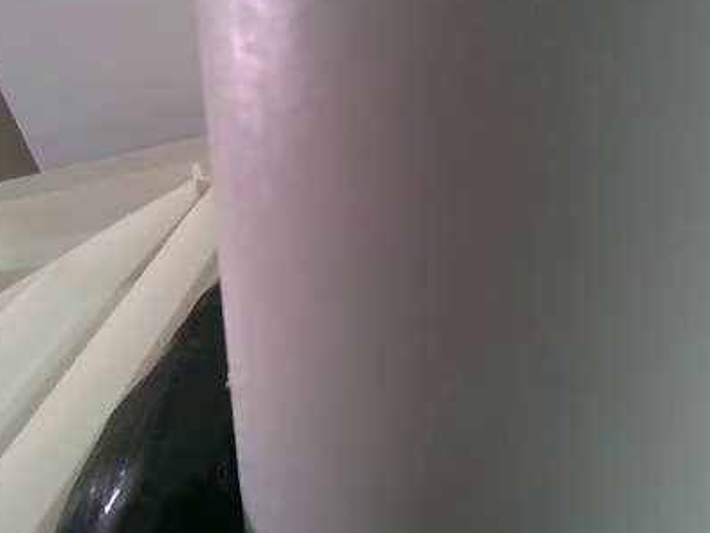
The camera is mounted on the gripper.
How far does the spot at [707, 249] lie from the point of view of this shot?

51 millimetres

the depth at the spot at [581, 230]?

49 millimetres

Can you measure the spot at [652, 123] to the spot at [196, 480]?

43 millimetres

Checking: how far is the spot at [618, 54] from my camera right now?

44 millimetres

Say the depth of the spot at [643, 55].

44 millimetres

Estimate the distance from the camera to the spot at [469, 32].

43 millimetres

If I'm looking through this camera, how far away is the spot at [196, 480]?

58 millimetres

Distance from the spot at [581, 230] to the spot at [643, 55]?

12 millimetres

